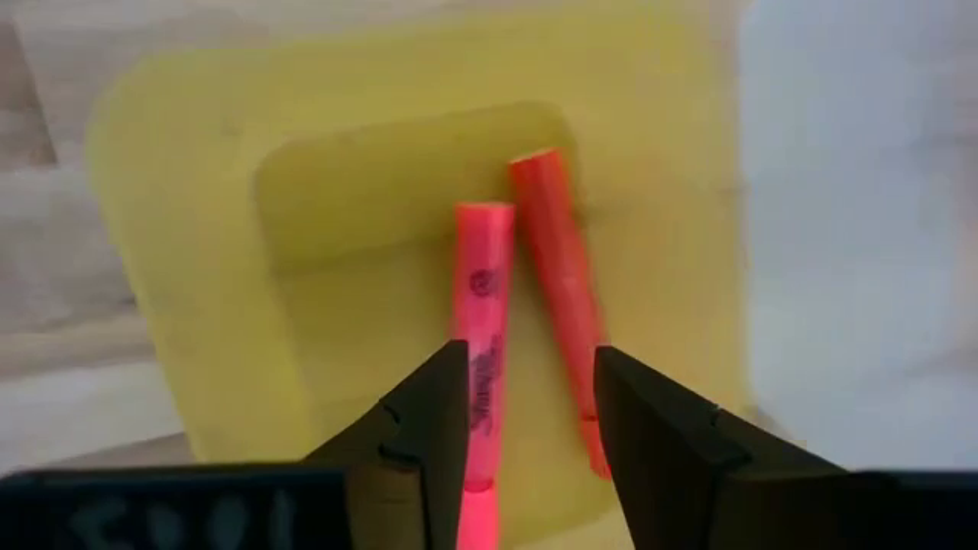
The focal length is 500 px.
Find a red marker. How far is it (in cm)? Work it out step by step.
Pixel: (538, 173)
Endpoints: (553, 319), (596, 309)
Size in pixels = √((596 − 553)² + (319 − 309)²) = 44 px
Real size ≈ 1.5 cm
Depth = focal length × real size / size in pixels = 500 × 1.5 / 44 = 17.0 cm
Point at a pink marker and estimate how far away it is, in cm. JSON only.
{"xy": [483, 220], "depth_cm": 14.9}
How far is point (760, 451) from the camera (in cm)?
6.3
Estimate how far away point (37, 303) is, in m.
0.144
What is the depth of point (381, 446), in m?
0.063
